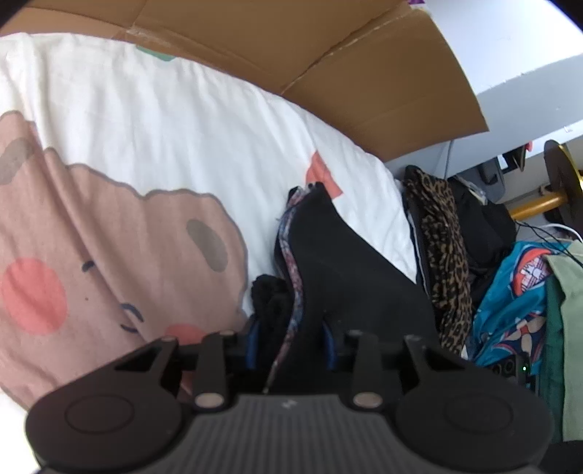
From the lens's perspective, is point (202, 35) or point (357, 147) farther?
point (357, 147)

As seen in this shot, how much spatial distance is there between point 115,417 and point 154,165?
14.6 cm

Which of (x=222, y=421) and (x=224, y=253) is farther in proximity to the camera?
(x=224, y=253)

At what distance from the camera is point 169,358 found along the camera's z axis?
0.254ft

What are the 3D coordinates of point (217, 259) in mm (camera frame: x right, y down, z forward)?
(-45, 2, 164)

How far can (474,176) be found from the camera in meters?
0.678

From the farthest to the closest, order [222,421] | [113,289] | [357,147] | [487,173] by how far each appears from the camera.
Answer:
1. [487,173]
2. [357,147]
3. [113,289]
4. [222,421]

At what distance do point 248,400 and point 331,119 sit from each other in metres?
0.365

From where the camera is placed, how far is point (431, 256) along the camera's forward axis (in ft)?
1.233

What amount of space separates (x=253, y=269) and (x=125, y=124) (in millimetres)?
134

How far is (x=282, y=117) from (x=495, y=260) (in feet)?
1.892

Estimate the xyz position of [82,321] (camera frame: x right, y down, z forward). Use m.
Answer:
(-0.098, 0.031, 0.096)

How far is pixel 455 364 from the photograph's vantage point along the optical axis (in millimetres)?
69

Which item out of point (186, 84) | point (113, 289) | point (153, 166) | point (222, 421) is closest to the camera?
point (222, 421)

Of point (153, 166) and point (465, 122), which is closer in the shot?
point (153, 166)

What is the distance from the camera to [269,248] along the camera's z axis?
19.7cm

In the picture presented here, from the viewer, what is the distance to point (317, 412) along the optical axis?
56mm

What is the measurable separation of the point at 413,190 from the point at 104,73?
0.447m

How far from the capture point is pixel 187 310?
5.49 inches

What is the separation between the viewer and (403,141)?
0.376 m

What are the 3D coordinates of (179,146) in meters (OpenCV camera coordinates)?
(-0.077, -0.077, 0.165)

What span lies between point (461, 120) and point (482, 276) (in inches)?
15.35

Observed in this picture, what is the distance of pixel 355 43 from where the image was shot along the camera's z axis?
21.5cm
